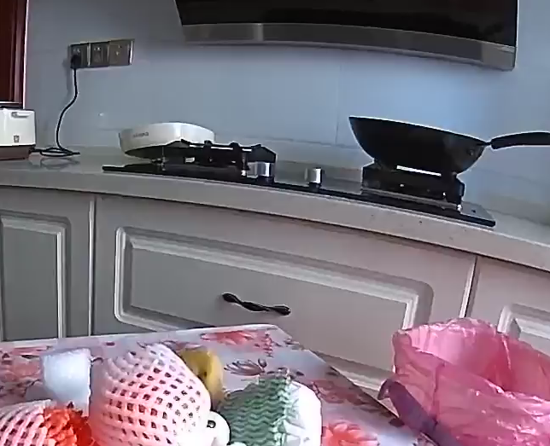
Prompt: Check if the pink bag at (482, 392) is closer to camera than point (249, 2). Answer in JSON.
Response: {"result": true}

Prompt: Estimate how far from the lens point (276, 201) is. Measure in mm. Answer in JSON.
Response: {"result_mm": 895}

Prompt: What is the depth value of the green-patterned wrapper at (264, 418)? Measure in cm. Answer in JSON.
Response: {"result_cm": 43.4}

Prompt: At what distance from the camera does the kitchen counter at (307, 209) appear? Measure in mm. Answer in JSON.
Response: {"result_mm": 880}

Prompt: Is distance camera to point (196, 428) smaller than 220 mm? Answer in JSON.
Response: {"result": false}

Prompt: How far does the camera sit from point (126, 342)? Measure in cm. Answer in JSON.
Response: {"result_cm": 68.2}

